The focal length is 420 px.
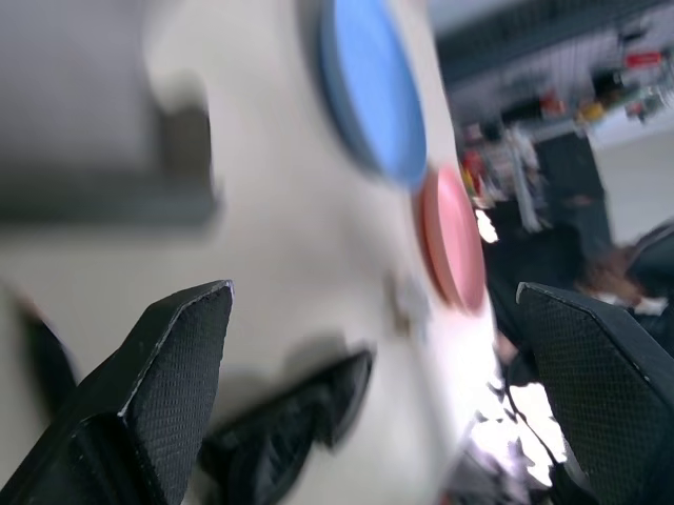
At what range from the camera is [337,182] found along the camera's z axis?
0.317 meters

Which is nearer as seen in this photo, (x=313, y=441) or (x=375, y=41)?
(x=313, y=441)

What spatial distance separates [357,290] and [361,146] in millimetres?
113

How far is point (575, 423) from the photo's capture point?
0.078 metres

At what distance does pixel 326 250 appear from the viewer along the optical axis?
0.946 feet

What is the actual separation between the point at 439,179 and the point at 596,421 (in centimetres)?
47.4

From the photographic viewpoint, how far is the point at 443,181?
0.542 m

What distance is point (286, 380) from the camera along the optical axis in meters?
0.225

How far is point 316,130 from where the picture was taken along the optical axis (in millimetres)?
304

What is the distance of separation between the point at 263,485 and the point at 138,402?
14.4cm

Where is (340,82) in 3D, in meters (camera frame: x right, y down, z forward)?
(0.003, -0.130, 0.305)

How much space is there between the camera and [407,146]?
444 mm

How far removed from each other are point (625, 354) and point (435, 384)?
37.2cm

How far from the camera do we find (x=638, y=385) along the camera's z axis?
6.3cm

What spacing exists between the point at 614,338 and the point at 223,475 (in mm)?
147

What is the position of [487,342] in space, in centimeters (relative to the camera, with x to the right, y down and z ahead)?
(22.6, 12.7, 62.2)

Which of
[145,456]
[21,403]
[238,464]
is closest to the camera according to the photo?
[145,456]

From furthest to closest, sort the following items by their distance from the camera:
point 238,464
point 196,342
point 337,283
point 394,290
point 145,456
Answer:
1. point 394,290
2. point 337,283
3. point 238,464
4. point 196,342
5. point 145,456

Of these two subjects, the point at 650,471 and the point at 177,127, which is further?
the point at 177,127

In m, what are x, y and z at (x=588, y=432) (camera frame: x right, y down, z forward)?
(0.046, 0.032, 0.074)

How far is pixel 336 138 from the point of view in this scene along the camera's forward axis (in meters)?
0.330

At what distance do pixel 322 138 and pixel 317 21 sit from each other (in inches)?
4.28

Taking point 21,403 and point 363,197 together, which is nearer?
point 21,403
